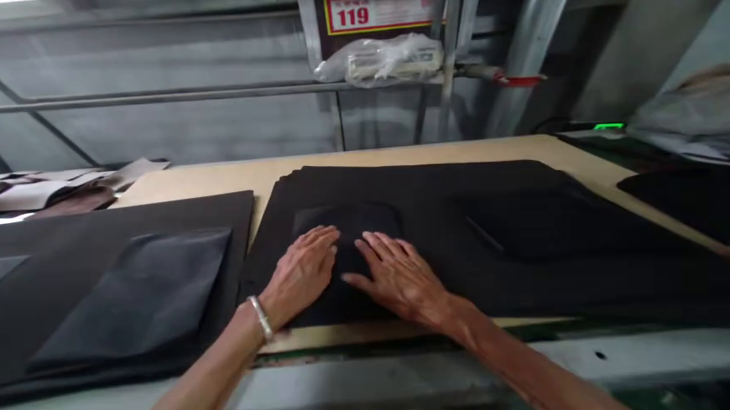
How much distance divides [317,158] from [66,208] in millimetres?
622

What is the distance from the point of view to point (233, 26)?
104.1cm

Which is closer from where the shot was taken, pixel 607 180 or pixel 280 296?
pixel 280 296

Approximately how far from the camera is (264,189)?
62.4 cm

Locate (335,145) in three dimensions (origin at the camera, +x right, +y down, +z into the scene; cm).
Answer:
(-18.3, -50.2, 163.0)

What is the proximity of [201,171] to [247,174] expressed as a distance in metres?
0.147

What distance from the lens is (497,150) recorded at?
74.9 cm

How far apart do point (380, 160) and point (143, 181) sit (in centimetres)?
64.1

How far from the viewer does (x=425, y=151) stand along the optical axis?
734 millimetres

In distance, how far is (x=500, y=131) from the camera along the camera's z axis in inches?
43.29

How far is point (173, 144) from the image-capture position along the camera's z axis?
5.066 feet

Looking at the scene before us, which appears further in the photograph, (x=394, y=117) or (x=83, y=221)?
(x=394, y=117)

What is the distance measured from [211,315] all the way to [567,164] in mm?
812

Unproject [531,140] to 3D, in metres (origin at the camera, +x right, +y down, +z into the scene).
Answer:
(0.489, -0.258, 0.834)

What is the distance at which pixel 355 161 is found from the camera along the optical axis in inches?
27.10

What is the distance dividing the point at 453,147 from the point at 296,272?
0.642 meters

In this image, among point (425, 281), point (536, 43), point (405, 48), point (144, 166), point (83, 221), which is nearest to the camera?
point (425, 281)

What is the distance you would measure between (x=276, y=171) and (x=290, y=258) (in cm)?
39.9

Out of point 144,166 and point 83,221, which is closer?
point 83,221

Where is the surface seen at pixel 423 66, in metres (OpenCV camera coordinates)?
(0.169, -0.527, 0.716)

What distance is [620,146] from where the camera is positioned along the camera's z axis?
806 millimetres

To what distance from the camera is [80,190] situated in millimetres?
618

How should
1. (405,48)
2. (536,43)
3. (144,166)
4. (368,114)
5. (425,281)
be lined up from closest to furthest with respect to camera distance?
(425,281) → (405,48) → (144,166) → (536,43) → (368,114)
